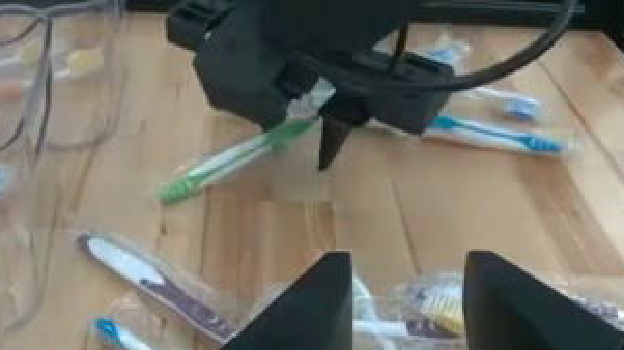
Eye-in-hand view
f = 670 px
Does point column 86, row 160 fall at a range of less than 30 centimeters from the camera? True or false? false
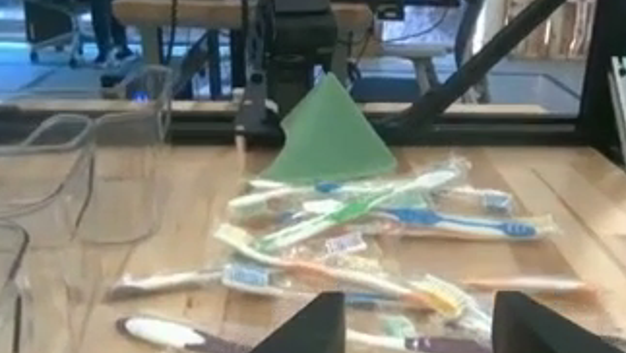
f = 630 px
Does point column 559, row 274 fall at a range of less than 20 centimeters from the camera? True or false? false
